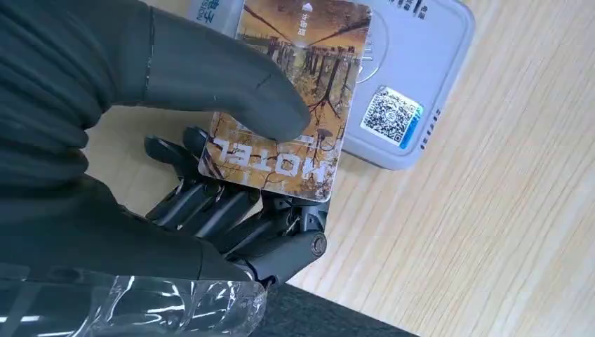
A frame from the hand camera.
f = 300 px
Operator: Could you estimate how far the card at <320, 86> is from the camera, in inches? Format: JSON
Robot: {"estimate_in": 4.7}
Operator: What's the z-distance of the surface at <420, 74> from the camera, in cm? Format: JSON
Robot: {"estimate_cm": 14.6}
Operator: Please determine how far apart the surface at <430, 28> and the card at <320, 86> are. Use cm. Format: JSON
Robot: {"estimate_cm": 7.0}
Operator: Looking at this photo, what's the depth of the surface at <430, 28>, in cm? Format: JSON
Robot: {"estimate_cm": 14.5}
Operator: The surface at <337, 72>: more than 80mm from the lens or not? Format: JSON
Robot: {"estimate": true}
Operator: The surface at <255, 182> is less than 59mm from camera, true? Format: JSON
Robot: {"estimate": false}
